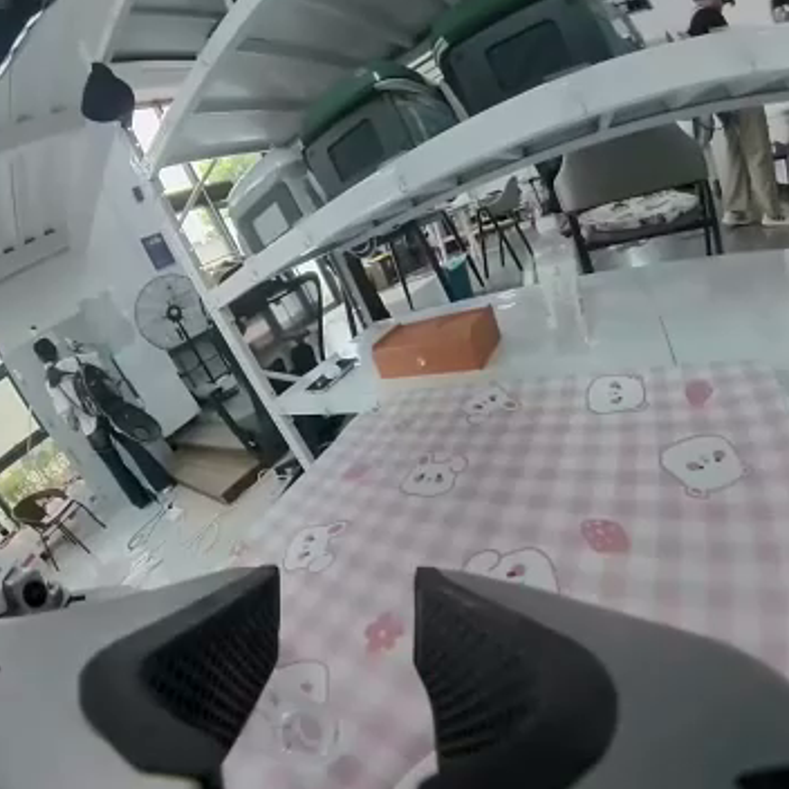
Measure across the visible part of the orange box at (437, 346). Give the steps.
True size ≈ 26.5 cm
Edge pixels: (376, 359), (499, 334)
Size in pixels = √((499 - 376)² + (359 - 334)²) = 126 px
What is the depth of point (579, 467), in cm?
31.4
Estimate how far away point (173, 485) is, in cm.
277.4
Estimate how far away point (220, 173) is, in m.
4.177
